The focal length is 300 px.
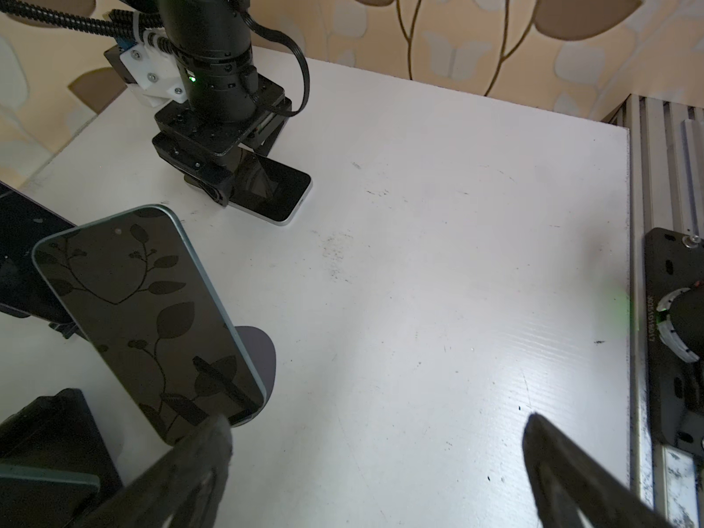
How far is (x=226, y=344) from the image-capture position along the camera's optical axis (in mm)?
202

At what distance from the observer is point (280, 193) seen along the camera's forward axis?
352mm

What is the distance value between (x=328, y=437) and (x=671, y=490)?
0.27 meters

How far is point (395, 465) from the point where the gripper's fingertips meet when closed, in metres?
0.17

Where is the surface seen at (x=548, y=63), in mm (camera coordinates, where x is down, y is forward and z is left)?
(-268, 395, -283)

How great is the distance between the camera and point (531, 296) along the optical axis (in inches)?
10.86

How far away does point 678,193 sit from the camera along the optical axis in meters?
0.30

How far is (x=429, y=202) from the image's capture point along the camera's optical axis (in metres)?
0.34

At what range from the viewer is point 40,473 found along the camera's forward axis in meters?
0.20

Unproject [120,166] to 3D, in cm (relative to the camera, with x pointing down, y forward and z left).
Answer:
(-11.7, 40.7, 29.5)

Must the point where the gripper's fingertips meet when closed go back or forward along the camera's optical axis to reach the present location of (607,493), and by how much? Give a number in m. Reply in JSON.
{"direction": "back", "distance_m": 0.036}

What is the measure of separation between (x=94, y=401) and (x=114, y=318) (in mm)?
158

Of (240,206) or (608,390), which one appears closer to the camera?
(608,390)

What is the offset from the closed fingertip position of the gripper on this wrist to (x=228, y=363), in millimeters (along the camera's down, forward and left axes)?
(12, 112, 89)

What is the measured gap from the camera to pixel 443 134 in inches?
14.80

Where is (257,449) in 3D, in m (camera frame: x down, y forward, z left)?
(0.144, 0.252, 0.077)

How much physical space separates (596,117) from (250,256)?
0.53 m

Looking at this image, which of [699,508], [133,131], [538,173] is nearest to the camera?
[699,508]

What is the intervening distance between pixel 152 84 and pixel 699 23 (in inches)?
23.21

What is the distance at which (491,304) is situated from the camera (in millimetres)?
278

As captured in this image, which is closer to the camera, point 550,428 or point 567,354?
point 550,428

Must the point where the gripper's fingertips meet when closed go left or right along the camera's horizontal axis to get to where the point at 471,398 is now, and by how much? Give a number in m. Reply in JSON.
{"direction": "right", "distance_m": 0.096}

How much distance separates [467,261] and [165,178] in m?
0.38

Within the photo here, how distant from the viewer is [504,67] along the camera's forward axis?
1.393 feet

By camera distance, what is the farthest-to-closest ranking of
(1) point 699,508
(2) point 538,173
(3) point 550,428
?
1. (2) point 538,173
2. (1) point 699,508
3. (3) point 550,428

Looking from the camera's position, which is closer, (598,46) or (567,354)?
(567,354)

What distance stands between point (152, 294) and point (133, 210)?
4.6 centimetres
